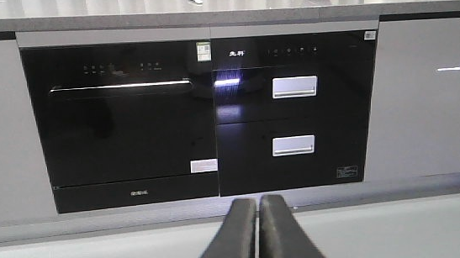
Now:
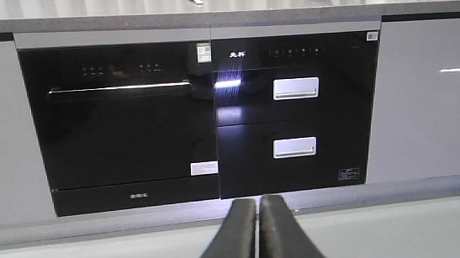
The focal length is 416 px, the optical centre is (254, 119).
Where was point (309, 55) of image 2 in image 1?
[307, 54]
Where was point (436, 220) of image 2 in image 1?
[434, 218]
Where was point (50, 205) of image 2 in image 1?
[50, 202]
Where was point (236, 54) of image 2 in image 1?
[236, 53]
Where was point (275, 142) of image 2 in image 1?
[274, 140]
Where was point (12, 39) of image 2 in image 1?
[14, 37]
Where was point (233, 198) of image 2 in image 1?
[233, 196]
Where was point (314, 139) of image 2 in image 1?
[312, 137]
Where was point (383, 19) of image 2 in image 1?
[380, 19]
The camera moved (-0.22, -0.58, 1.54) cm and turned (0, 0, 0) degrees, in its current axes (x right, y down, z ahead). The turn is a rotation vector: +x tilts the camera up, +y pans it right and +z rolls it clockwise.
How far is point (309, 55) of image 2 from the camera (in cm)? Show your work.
Same point in image 1: (307, 54)
Lens distortion: small
Corrected for the turn = (307, 54) rotated by (0, 0, 0) degrees = (307, 54)
Shift in x = 307 - 309 = -2 px, too small to triangulate
Depth ≈ 142.9 cm
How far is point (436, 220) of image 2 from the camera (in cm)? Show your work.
Same point in image 1: (434, 218)
Lens distortion: small
Corrected for the turn = (434, 218) rotated by (0, 0, 0) degrees = (434, 218)
Shift in x = 434 - 436 = -2 px, too small to triangulate
Depth ≈ 162.0 cm
